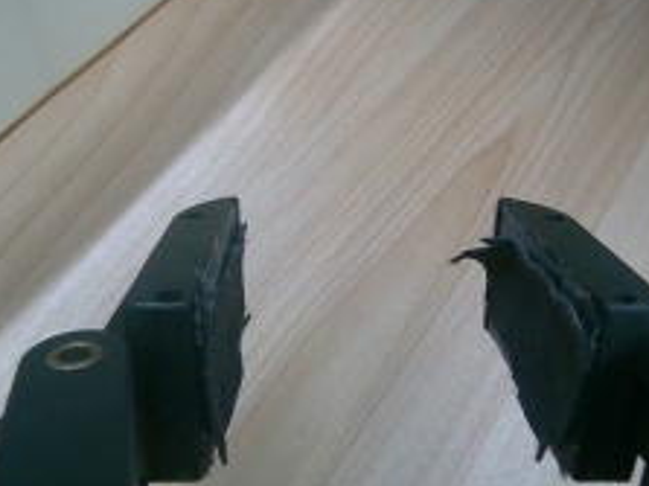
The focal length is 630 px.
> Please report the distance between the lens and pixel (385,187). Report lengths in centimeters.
19.4cm
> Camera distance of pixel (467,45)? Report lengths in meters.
0.225m
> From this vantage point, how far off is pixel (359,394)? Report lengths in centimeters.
16.4cm
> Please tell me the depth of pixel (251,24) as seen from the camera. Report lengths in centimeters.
21.6cm
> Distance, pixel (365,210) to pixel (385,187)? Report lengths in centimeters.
1.1cm
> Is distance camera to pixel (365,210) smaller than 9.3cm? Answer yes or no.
no
